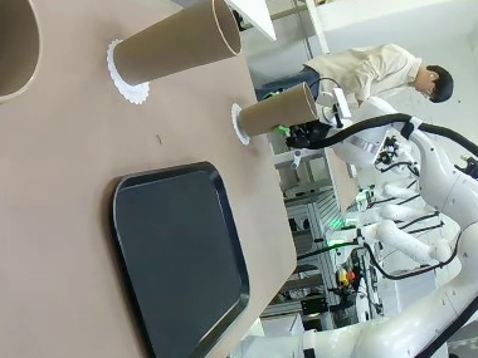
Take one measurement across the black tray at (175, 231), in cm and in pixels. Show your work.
Real size ≈ 26.3 cm
Opposite edges: (157, 171), (207, 351)
Size in the image = √((207 - 157)² + (351 - 171)²) = 187 px
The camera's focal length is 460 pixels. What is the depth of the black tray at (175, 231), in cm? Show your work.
Distance = focal length · real size / size in the image = 460 · 26.3 / 187 = 64.7 cm
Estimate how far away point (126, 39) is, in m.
0.564
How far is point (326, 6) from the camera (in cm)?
382.9
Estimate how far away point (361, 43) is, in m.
4.165
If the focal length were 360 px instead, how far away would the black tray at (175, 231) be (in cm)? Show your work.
Distance = focal length · real size / size in the image = 360 · 26.3 / 187 = 50.6 cm
